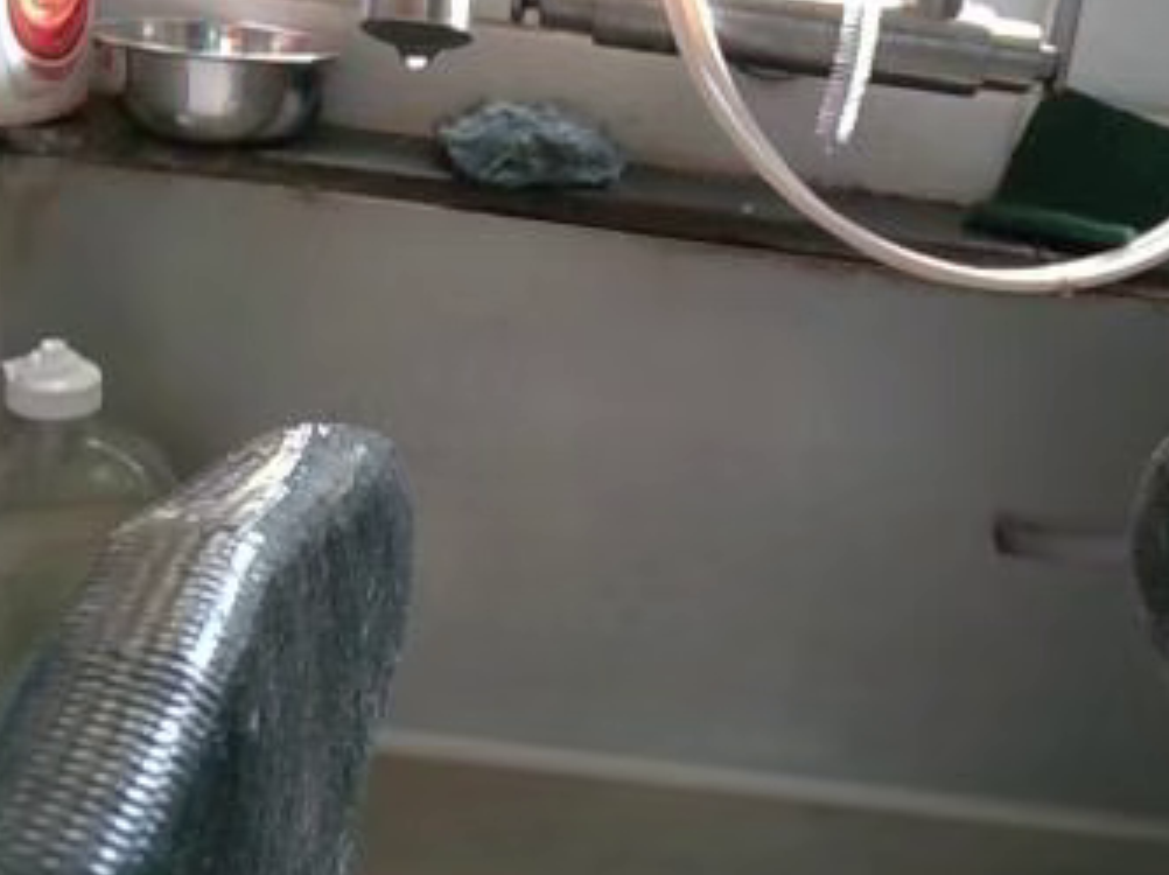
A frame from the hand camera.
Question: Quick check: width of the utensil at pixel (204, 82)?
(A) 12.2 cm
(B) 22.7 cm
(C) 3.5 cm
(D) 6.5 cm
Answer: D

Question: Say the depth of the utensil at pixel (204, 82).
(A) 93.7 cm
(B) 47.6 cm
Answer: B

